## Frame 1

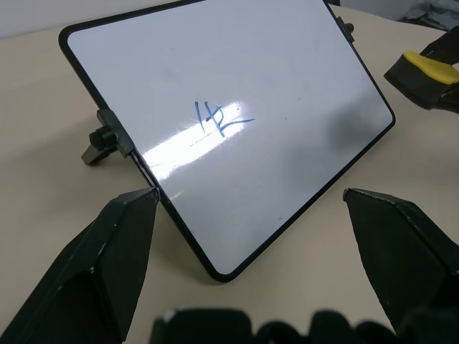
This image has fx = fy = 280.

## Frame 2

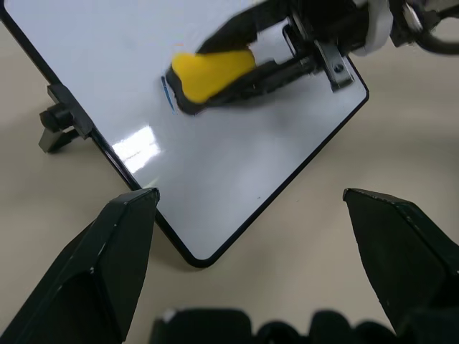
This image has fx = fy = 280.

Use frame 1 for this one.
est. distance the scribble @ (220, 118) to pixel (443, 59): 15.6 centimeters.
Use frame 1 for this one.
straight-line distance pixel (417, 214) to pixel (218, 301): 14.4 centimeters.
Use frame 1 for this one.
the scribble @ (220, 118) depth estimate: 21.6 centimeters.
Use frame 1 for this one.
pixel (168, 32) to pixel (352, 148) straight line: 19.5 centimeters.
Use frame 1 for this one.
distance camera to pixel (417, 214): 7.3 centimeters.
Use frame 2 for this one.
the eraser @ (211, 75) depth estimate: 18.3 centimeters.
